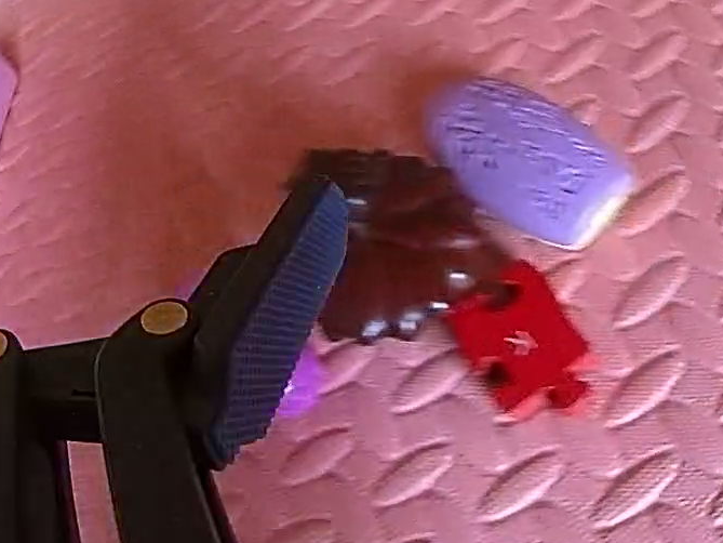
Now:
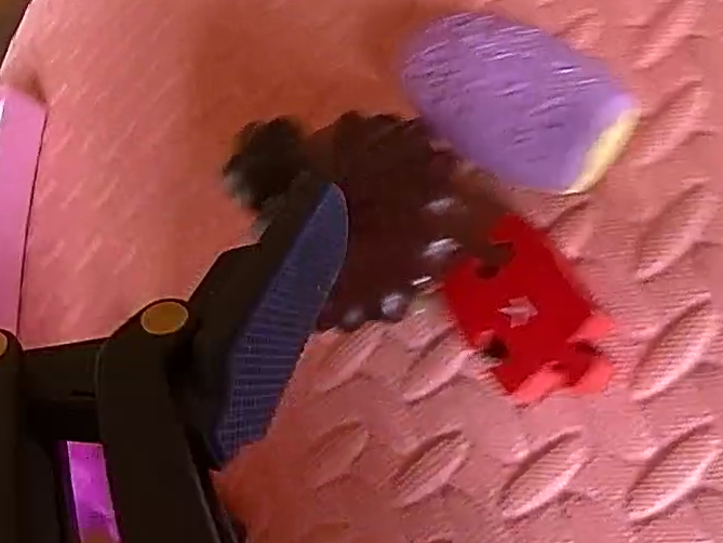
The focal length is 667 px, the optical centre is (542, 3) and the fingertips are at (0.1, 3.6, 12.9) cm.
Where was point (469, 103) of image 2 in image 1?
[496, 160]
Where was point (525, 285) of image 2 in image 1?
[528, 320]
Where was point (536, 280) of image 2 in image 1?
[538, 318]
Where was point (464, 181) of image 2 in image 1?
[478, 225]
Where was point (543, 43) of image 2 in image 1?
[561, 119]
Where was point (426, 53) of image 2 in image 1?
[459, 109]
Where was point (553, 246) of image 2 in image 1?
[553, 291]
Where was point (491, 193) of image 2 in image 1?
[500, 239]
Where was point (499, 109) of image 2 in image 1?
[524, 170]
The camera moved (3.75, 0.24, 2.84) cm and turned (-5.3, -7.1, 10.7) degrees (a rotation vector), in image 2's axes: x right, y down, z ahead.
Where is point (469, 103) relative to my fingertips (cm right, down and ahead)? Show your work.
Same point in image 1: (496, 160)
Lens distortion: small
Corrected for the turn = (496, 160) rotated by (5.3, 7.1, -10.7) degrees = (602, 95)
Disparity in x = 602 - 469 = 133 px
Pixels from centre = 602 - 542 = 60 px
Depth = (focal length * move right - pixels from centre * move ahead) / disparity = (667 * 3.75 - 60 * 2.84) / 133 = (2501.25 - 170.4) / 133 = 2330.85 / 133 = 17.5 cm
Right of the camera = (x - centre x) * depth / focal length = (469 - 542) * 17.5 / 667 = -1.9 cm
Down from the camera = (y - centre y) * depth / focal length = (103 - 3) * 17.5 / 667 = 2.6 cm
Offset = (right, down, depth) - fingertips = (-1.9, 2.6, 17.5) - (0.1, 3.6, 12.9) = (-2.0, -1.0, 4.6) cm
Is that point where the fingertips would close? no
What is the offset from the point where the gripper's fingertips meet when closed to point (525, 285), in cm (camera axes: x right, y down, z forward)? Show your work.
Same point in image 1: (528, 320)
Lens distortion: large, but it mostly cancels out here
Corrected for the turn = (528, 320) rotated by (5.3, 7.1, -10.7) degrees = (661, 240)
Disparity in x = 661 - 525 = 136 px
Pixels from centre = 661 - 542 = 119 px
Depth = (focal length * move right - pixels from centre * move ahead) / disparity = (667 * 3.75 - 119 * 2.84) / 136 = (2501.25 - 337.96) / 136 = 2163.29 / 136 = 15.9 cm
Right of the camera ≈ -0.4 cm
Down from the camera ≈ 7.1 cm
Offset = (right, down, depth) - fingertips = (-0.4, 7.1, 15.9) - (0.1, 3.6, 12.9) = (-0.5, 3.5, 3.0) cm
Is that point where the fingertips would close? no
